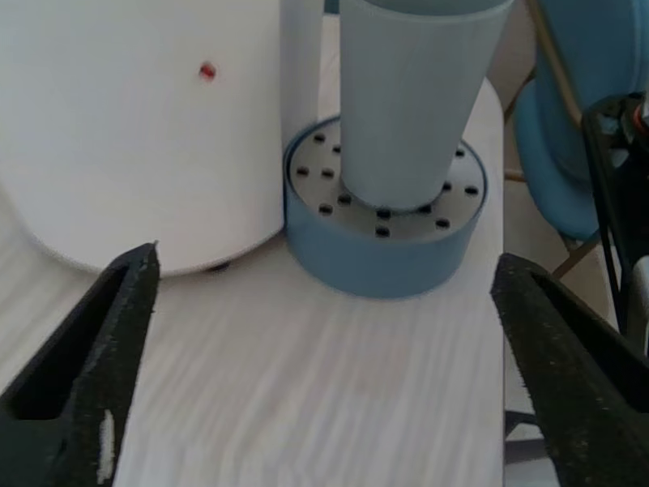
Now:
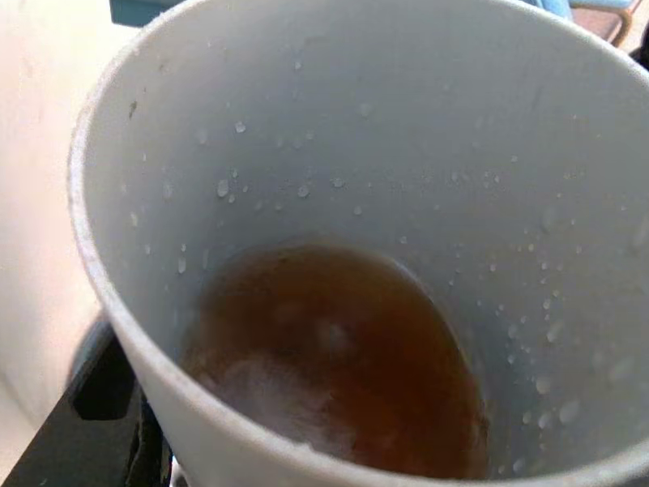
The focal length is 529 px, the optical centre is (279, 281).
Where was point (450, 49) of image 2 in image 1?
out of view
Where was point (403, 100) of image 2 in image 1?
out of view
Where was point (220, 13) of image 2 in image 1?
out of view
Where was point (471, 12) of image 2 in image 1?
out of view
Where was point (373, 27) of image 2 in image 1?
out of view
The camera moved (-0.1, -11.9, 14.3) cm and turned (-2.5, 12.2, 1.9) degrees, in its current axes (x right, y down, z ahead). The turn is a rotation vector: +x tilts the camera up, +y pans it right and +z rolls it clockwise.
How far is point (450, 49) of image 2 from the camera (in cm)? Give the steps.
Match in image 1: out of view, so can't triangulate
Depth ≈ 8.7 cm
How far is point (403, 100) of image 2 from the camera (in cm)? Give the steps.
Match in image 1: out of view, so can't triangulate
Depth ≈ 9.6 cm
